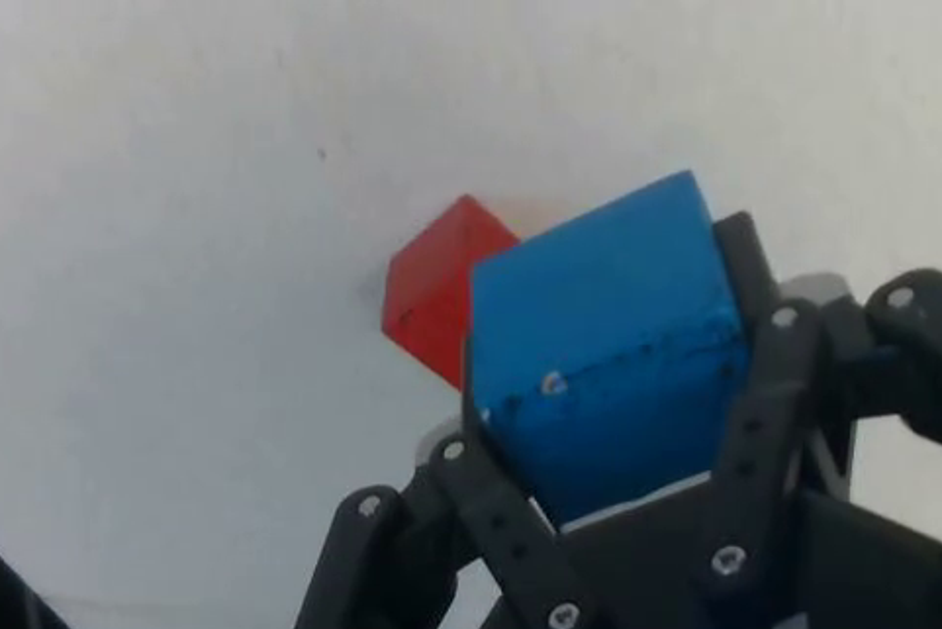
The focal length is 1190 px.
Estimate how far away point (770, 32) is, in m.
0.44
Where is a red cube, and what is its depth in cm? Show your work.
Pixel: (433, 294)
Opposite edges: (412, 356), (475, 199)
Apparent span = sqrt((475 - 412)**2 + (356 - 199)**2) = 169 px
Actual span ~ 7.0 cm
Distance from the camera = focal length * actual span / apparent span = 1190 * 7.0 / 169 = 49.3 cm
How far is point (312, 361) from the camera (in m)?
0.57
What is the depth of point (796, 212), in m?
0.50
